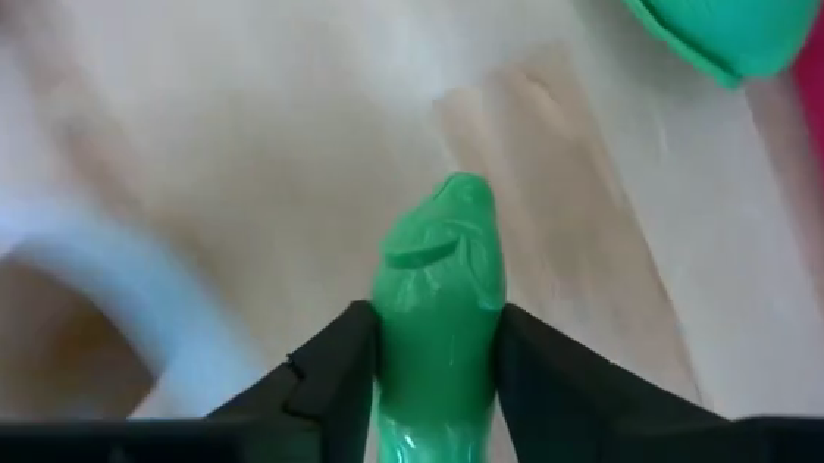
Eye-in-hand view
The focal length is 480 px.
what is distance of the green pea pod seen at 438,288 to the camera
0.095 m.
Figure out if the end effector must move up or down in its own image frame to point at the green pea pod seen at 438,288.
Up.
